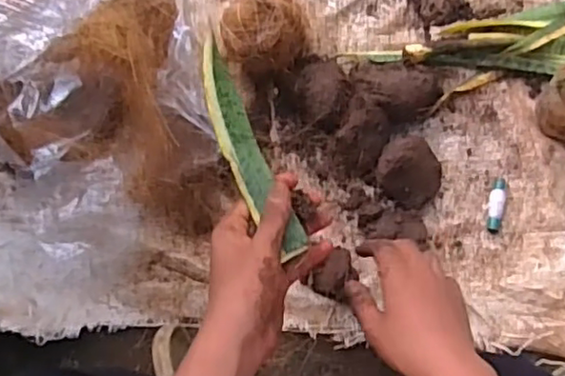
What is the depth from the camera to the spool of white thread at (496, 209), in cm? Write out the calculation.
Edge pixels: (501, 177), (492, 233)
Actual size parallel to the image plane ≈ 6.3 cm
Apparent size = √((501 − 492)² + (233 − 177)²) = 57 px
Focal length ≈ 620 px
Distance = focal length × actual size ÷ apparent size = 620 × 6.3 ÷ 57 = 68.5 cm
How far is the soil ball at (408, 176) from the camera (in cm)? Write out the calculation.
Edge pixels: (411, 134), (411, 209)
Actual size parallel to the image plane ≈ 8.3 cm
Apparent size = 209 − 134 = 75 px
Distance = focal length × actual size ÷ apparent size = 620 × 8.3 ÷ 75 = 68.6 cm
